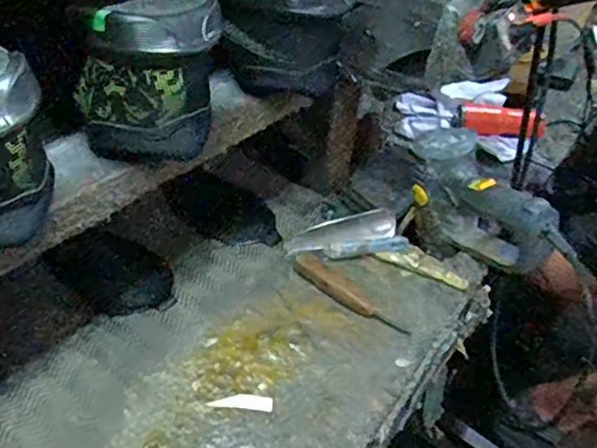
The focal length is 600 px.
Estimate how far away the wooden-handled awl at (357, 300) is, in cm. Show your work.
Endpoints: (298, 255), (405, 335)
Actual span ≈ 14.2 cm
Apparent span = √((405 − 298)² + (335 − 255)²) = 134 px
Depth = focal length × actual span / apparent span = 600 × 14.2 / 134 = 63.6 cm
